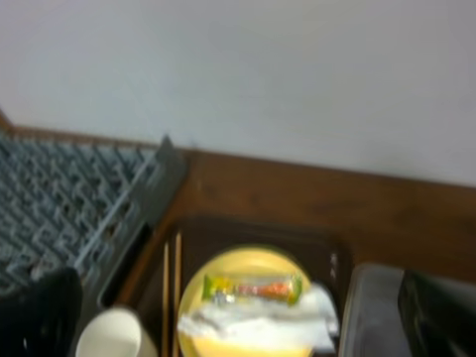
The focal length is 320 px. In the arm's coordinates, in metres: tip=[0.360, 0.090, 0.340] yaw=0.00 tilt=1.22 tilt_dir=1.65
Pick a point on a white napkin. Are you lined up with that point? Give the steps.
White napkin: pixel (257, 323)
Where the gripper would land, going straight down: below the picture
Error right in the picture ~ -0.045 m
Error up in the picture ~ 0.113 m
Picture right, in the arm's axes = (cos(yaw), sin(yaw)) = (cos(0.00), sin(0.00)) = (1.000, 0.000)
Picture up, in the arm's axes = (-sin(yaw), cos(yaw)) = (0.000, 1.000)
Move = error right * picture right + error up * picture up = -0.045 * (1.000, 0.000) + 0.113 * (0.000, 1.000) = (-0.045, 0.113) m
New position = tip + move = (0.360, 0.090) + (-0.045, 0.113) = (0.315, 0.203) m
Length of the move = sqrt((-0.045)**2 + 0.113**2) = 0.122 m
Lined up (within 0.02 m)? 0.122 >= 0.02, so no
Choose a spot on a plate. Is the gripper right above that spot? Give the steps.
Plate: pixel (260, 261)
Where the gripper would land, going straight down: below the picture
Error right in the picture ~ -0.039 m
Error up in the picture ~ 0.209 m
Picture right, in the arm's axes = (cos(yaw), sin(yaw)) = (cos(0.00), sin(0.00)) = (1.000, 0.000)
Picture up, in the arm's axes = (-sin(yaw), cos(yaw)) = (0.000, 1.000)
Move = error right * picture right + error up * picture up = -0.039 * (1.000, 0.000) + 0.209 * (0.000, 1.000) = (-0.039, 0.209) m
New position = tip + move = (0.360, 0.090) + (-0.039, 0.209) = (0.321, 0.299) m
Length of the move = sqrt((-0.039)**2 + 0.209**2) = 0.213 m
Lined up (within 0.02 m)? 0.213 >= 0.02, so no
